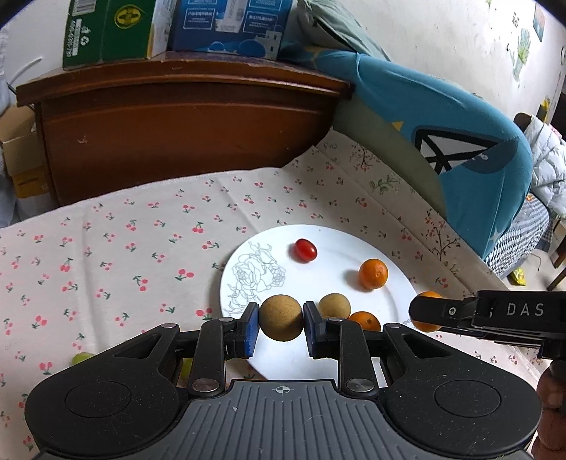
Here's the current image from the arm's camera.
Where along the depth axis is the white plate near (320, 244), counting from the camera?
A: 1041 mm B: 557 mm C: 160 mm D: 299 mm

D

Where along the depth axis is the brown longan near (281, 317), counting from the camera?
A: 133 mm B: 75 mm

A

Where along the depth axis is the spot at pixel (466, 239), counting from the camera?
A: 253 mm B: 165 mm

A

